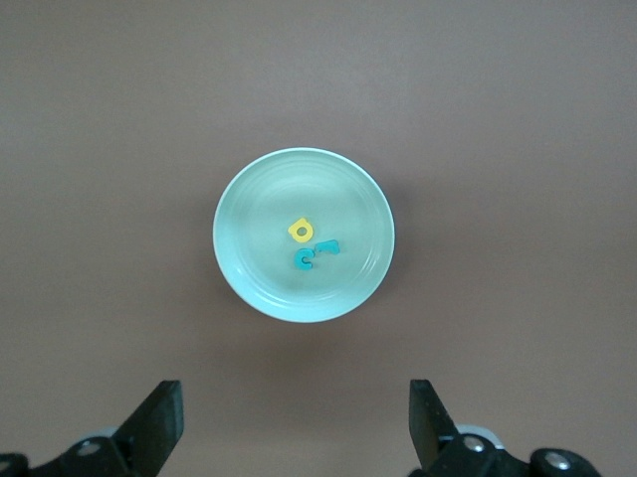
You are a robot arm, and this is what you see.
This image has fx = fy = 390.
<question>How far would I have to move to get from the green plate at pixel <265, 209> to the surface at <72, 422> in a straight line, in centimetres? Return JSON.</question>
<answer>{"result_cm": 39.7}</answer>
<question>distance from camera to the green plate at pixel <265, 209>, in centimetres? Return JSON.</question>
<answer>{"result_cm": 42.9}</answer>
<question>Tell me the distance from the viewpoint to the surface at <25, 180>. [centimetres] Return JSON.</question>
<answer>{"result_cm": 42.7}</answer>
<question>Estimate depth: the surface at <265, 443>. [centimetres] Return JSON.</question>
<answer>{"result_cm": 51.8}</answer>
<question>The surface at <391, 214> or the surface at <72, 422>, which one's closer? Return JSON.</question>
<answer>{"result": "surface at <391, 214>"}</answer>
<question>Need depth of the surface at <222, 152> from the camera. [centimetres] Return JSON.</question>
<answer>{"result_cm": 41.9}</answer>
<question>Does the camera see the surface at <366, 58> from a shorter distance than the surface at <218, 441>? Return JSON.</question>
<answer>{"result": true}</answer>
<question>Distance, the surface at <218, 441> to the surface at <265, 443>, in centimetres? Return JSON.</question>
<answer>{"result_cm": 6.3}</answer>
